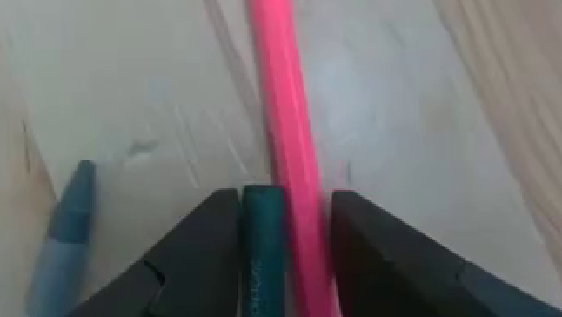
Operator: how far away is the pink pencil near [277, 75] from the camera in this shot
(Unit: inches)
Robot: 4.3 inches.
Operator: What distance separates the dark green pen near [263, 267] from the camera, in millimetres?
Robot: 106 millimetres.
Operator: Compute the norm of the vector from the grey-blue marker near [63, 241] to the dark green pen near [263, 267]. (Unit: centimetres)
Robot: 3.7 centimetres.
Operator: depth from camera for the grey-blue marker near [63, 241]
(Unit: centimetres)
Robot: 10.1 centimetres.
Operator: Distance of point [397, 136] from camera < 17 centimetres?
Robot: Yes.
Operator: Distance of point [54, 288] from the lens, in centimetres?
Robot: 10.0 centimetres.
